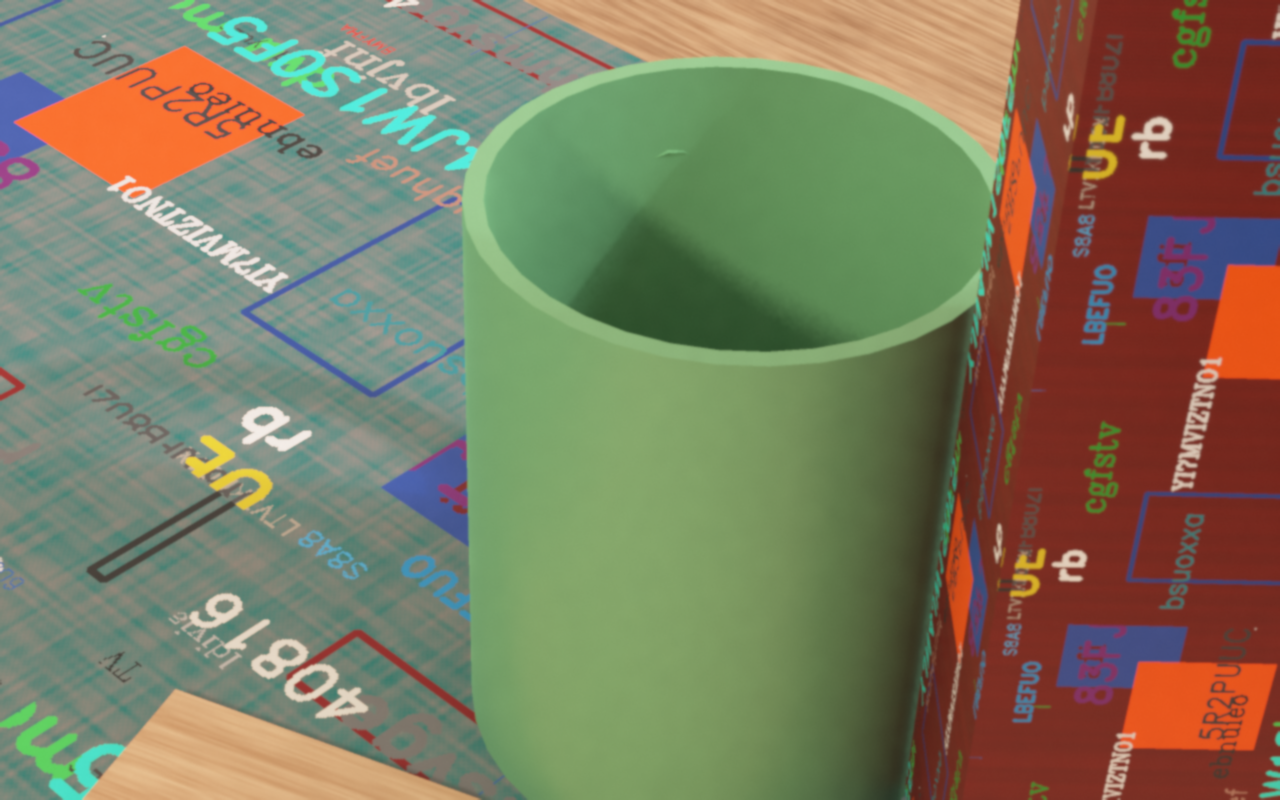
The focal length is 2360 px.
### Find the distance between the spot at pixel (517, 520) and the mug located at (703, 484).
approx. 0.035 metres

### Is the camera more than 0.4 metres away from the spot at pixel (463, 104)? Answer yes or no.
yes

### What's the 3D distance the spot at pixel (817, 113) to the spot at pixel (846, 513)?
approx. 0.072 metres

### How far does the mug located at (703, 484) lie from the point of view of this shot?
approx. 0.312 metres

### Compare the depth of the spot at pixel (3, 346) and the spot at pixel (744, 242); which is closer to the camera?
the spot at pixel (744, 242)

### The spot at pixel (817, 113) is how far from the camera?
approx. 0.359 metres

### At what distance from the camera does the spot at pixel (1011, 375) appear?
approx. 0.283 metres

